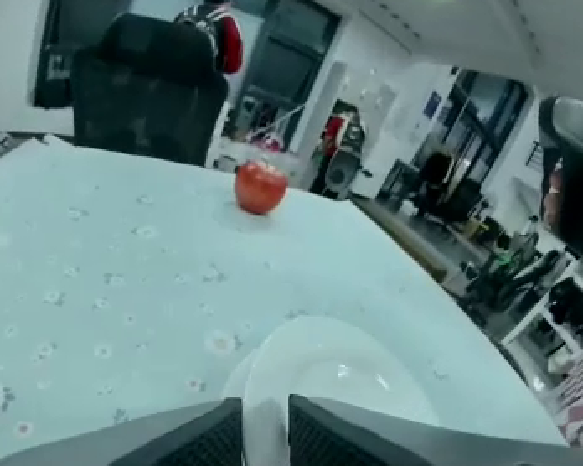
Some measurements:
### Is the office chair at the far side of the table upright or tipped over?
The office chair is upright.

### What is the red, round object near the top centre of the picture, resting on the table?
It is an apple.

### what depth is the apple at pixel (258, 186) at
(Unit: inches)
The depth is 14.3 inches.

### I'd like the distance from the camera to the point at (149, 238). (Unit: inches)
9.2 inches, roughly.

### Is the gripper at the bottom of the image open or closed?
The gripper appears to be nearly closed, with only a narrow gap between its jaws.

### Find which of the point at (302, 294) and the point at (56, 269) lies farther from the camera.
The point at (302, 294) is further away.

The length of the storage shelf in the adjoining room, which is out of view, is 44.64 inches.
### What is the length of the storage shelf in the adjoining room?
44.64 inches

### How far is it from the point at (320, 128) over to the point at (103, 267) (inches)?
134.3 inches

